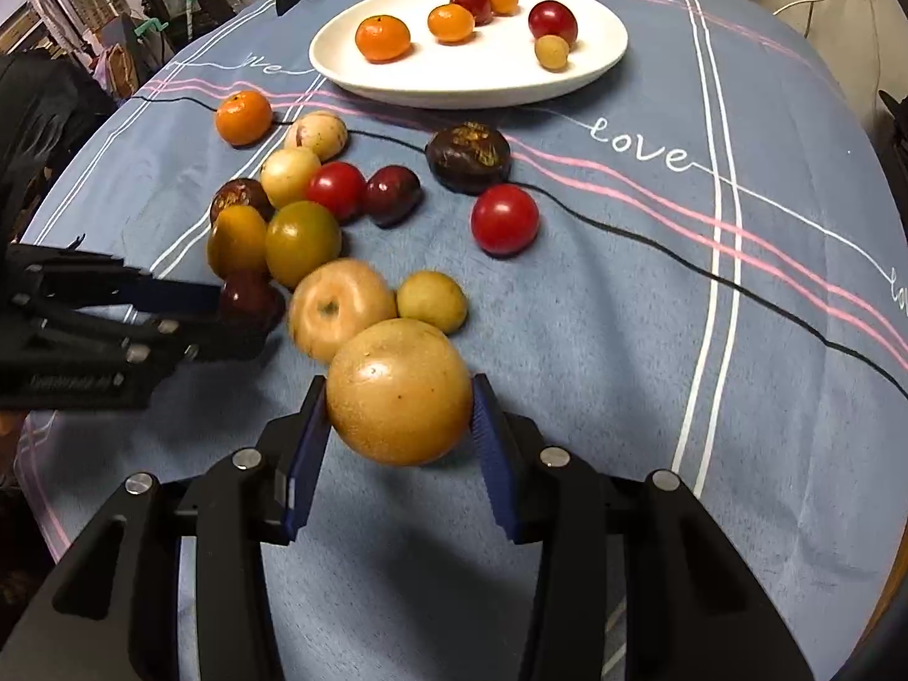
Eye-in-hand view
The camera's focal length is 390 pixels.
**Question:** how wide the pale round fruit near (399, 394) is? Reply in plain English.
**Answer:** To grasp the pale round fruit near (399, 394), the gripper must open about 1.7 in.

**Question:** For the tan fruit near (343, 298) and the white plate near (493, 69), which is farther from the camera? Reply in plain English.
**Answer:** Of the tan fruit near (343, 298) and the white plate near (493, 69), the more remote from the camera is the white plate.

**Question:** Length of the straight line joining the tan fruit near (343, 298) and the pale round fruit near (399, 394)? Reply in plain English.
**Answer:** The 3D distance between the tan fruit near (343, 298) and the pale round fruit near (399, 394) comes to 2.3 in.

